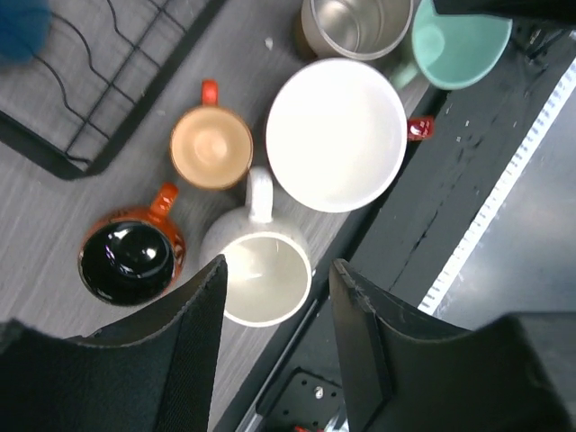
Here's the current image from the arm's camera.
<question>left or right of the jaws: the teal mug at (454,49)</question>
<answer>right</answer>
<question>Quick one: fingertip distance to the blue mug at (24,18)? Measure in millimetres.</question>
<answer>245</answer>
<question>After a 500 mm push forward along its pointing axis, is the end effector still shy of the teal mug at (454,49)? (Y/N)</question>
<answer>N.</answer>
